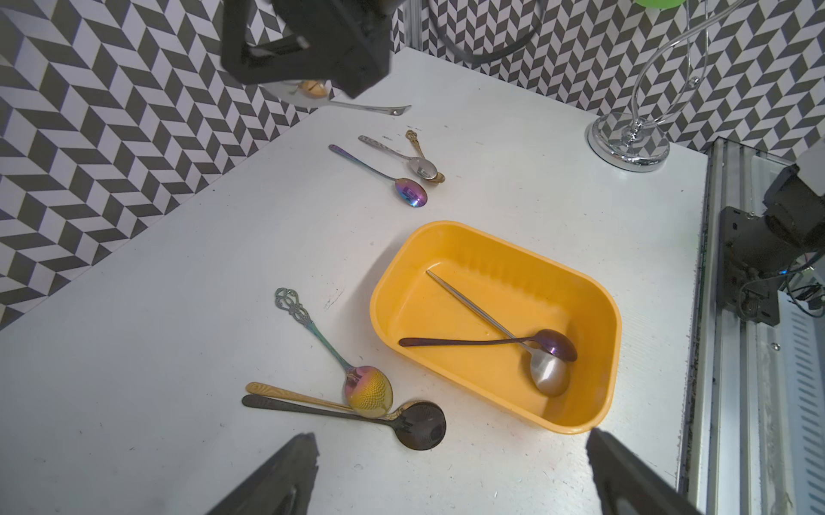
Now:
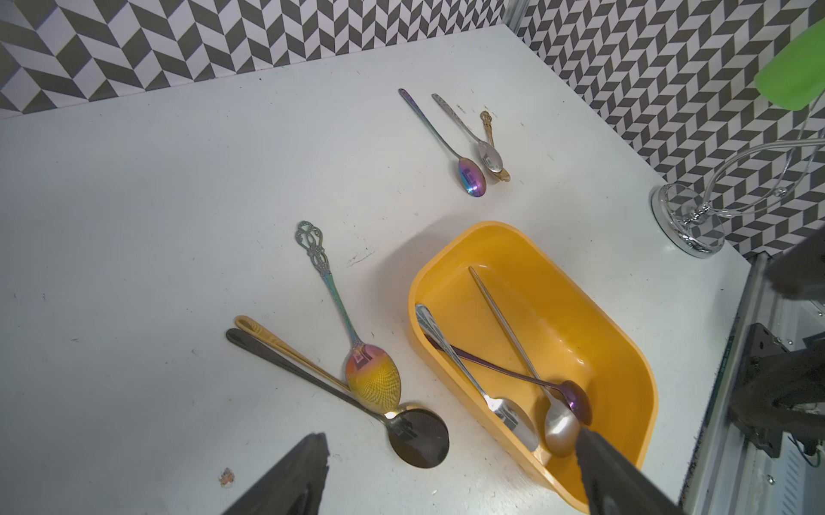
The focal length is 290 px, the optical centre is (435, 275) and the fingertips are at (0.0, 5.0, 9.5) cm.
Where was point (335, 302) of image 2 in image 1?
[322, 343]
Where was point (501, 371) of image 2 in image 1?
[479, 344]
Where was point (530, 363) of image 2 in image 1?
[504, 328]
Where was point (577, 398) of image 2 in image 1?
[556, 341]
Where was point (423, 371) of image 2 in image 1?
[412, 371]
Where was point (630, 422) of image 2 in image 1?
[604, 346]
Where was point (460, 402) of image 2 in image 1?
[452, 385]
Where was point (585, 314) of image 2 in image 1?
[540, 268]
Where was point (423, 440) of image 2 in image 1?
[420, 427]
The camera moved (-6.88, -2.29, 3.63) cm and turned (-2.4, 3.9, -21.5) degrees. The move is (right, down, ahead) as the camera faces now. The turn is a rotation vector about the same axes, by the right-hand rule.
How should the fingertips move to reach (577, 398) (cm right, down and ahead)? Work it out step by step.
In image 1: (556, 341)
Lens distortion: small
With the camera's turn undone = (556, 341) rotated by (2.4, -3.9, 21.5) degrees = (504, 362)
Shift in x = 504 - 577 = -73 px
Pixels from centre = 504 - 435 = 69 px
Depth = (focal length * move right - pixels from centre * move ahead) / shift = (290 * (-6.88) - 69 * 3.63) / (-73) = (-1995.2 - 250.47) / (-73) = -2245.67 / (-73) = 30.8 cm
Right of the camera ≈ 14.9 cm
Down from the camera ≈ 12.1 cm
Offset = (right, down, depth) - fingertips = (14.9, 12.1, 30.8) - (0.0, 5.0, 9.5) = (14.9, 7.1, 21.3) cm
If I closed now, would that point be between the fingertips? no
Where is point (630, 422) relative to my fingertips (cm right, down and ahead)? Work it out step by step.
In image 1: (604, 346)
Lens distortion: small
With the camera's turn undone = (604, 346) rotated by (2.4, -3.9, 21.5) degrees = (544, 382)
Shift in x = 544 - 630 = -86 px
Pixels from centre = 544 - 435 = 109 px
Depth = (focal length * move right - pixels from centre * move ahead) / shift = (290 * (-6.88) - 109 * 3.63) / (-86) = (-1995.2 - 395.67) / (-86) = -2390.87 / (-86) = 27.8 cm
Right of the camera ≈ 18.6 cm
Down from the camera ≈ 13.2 cm
Offset = (right, down, depth) - fingertips = (18.6, 13.2, 27.8) - (0.0, 5.0, 9.5) = (18.6, 8.2, 18.3) cm
If I closed now, would that point be between the fingertips? no
